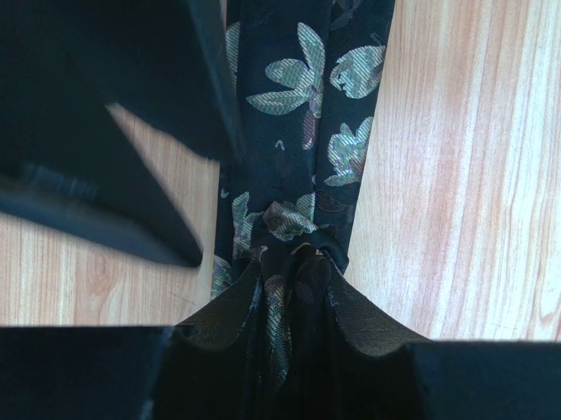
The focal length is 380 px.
The camera is separated from the surface at <414, 156> by 14.7 cm.
Compared with the surface at <214, 328>, the surface at <305, 144> is farther from the lens by 6.4 cm.
The surface at <195, 327> sits 7.7 cm from the camera.
The depth of the surface at <211, 328> exceeds that of the surface at <545, 343> by 4.5 cm.
The z-distance from the camera to the surface at <260, 195> is 14.6 cm.
